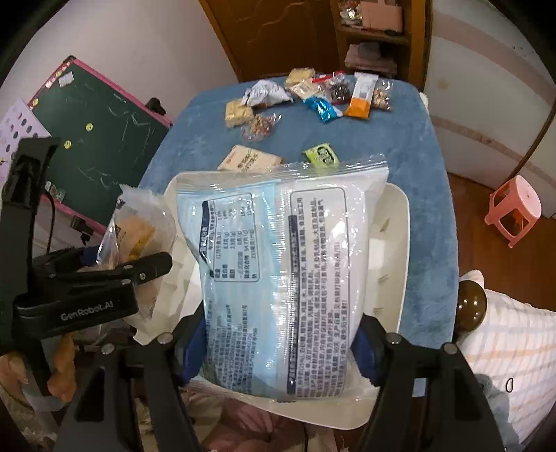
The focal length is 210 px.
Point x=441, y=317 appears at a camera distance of 20.2 cm.
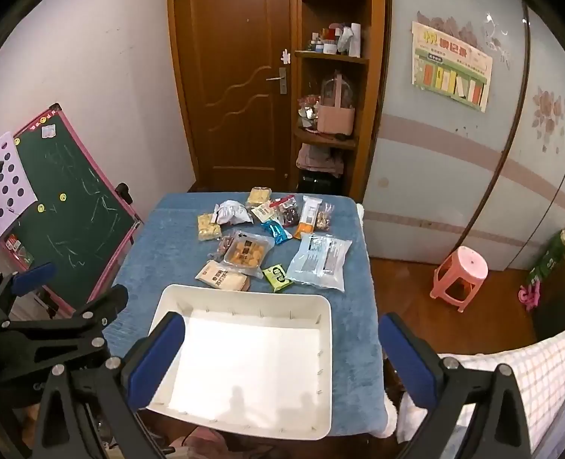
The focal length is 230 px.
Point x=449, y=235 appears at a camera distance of 114.4 cm.
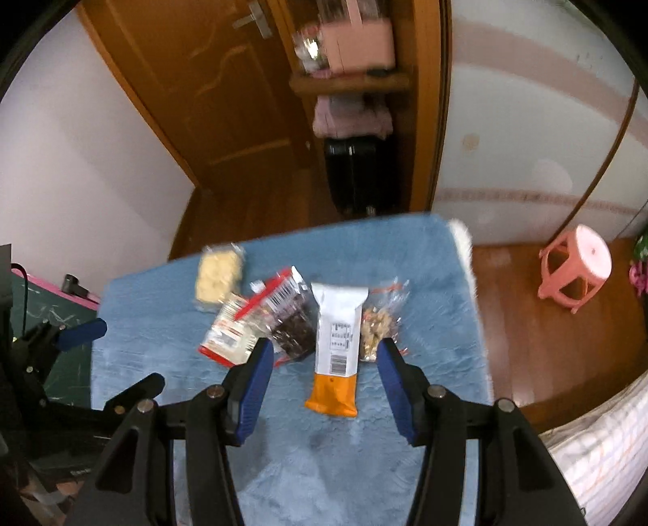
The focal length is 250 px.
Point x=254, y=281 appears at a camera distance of 30.8 cm.
